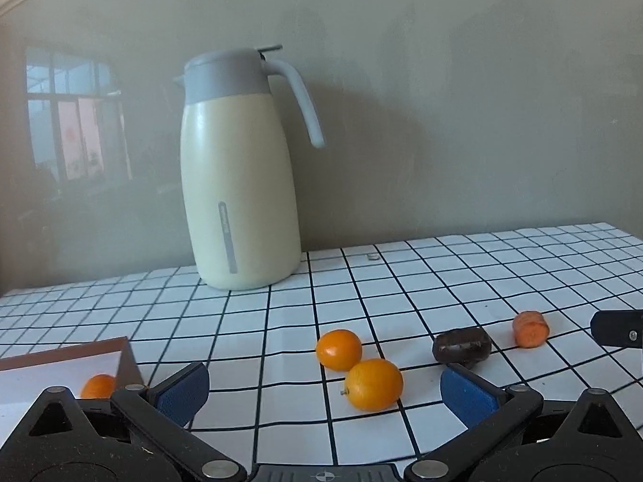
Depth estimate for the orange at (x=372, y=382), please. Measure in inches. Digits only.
8.2
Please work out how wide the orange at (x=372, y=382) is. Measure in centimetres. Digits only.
3.6
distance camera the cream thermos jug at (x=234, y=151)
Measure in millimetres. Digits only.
344
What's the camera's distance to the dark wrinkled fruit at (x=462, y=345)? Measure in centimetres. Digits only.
23.0
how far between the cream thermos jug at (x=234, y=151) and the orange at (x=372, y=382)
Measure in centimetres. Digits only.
26.6
